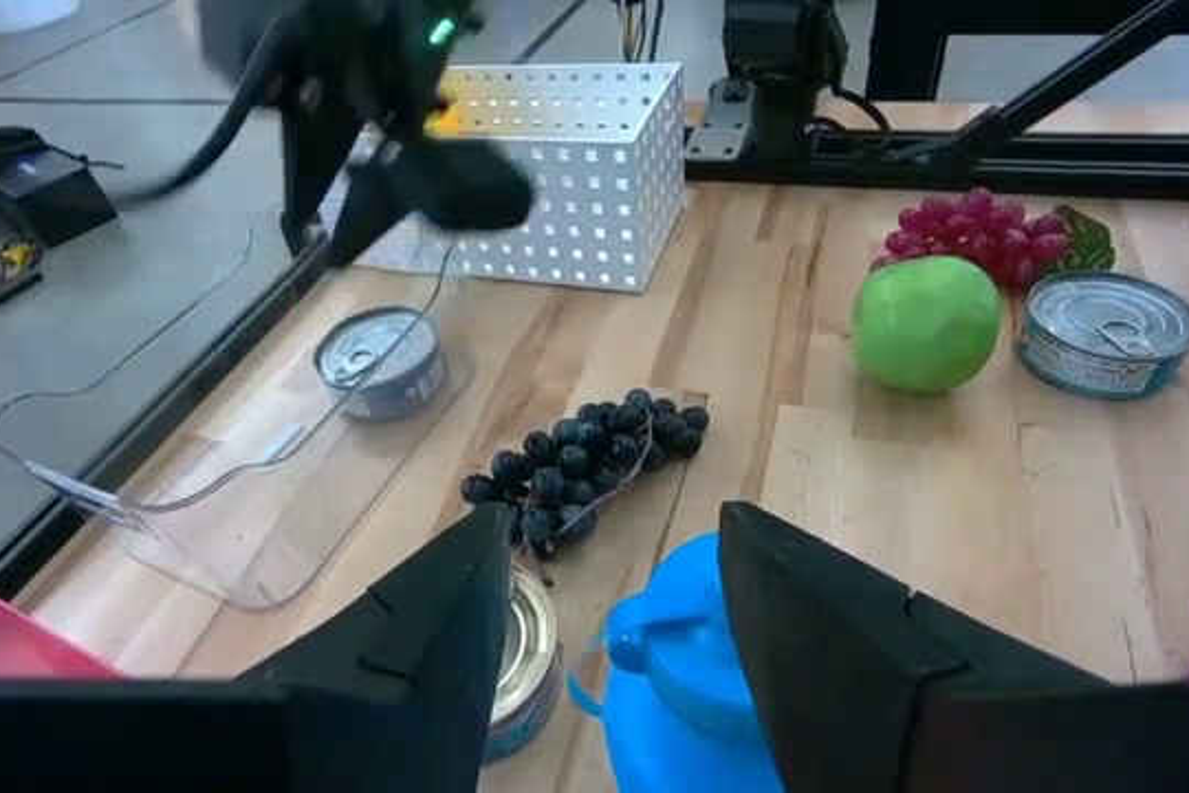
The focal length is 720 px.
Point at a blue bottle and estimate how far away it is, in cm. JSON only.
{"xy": [685, 739], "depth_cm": 18.0}
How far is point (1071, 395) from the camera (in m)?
0.420
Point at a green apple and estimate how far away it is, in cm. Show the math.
Pixel: (925, 318)
Edge pixels: (925, 258), (925, 393)
Apparent size = 393 − 258 = 135 px
Physical size ≈ 7.7 cm
Depth = focal length × physical size / apparent size = 720 × 7.7 / 135 = 41.1 cm
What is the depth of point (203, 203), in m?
2.937
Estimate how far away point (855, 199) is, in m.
0.607
